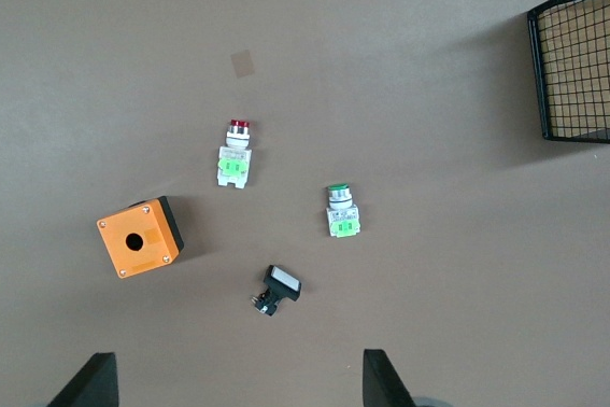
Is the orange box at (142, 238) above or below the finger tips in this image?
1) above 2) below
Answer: 1) above
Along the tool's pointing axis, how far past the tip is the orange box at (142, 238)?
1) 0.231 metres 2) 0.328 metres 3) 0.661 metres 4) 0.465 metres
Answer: 2) 0.328 metres
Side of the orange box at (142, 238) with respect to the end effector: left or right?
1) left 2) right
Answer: 1) left
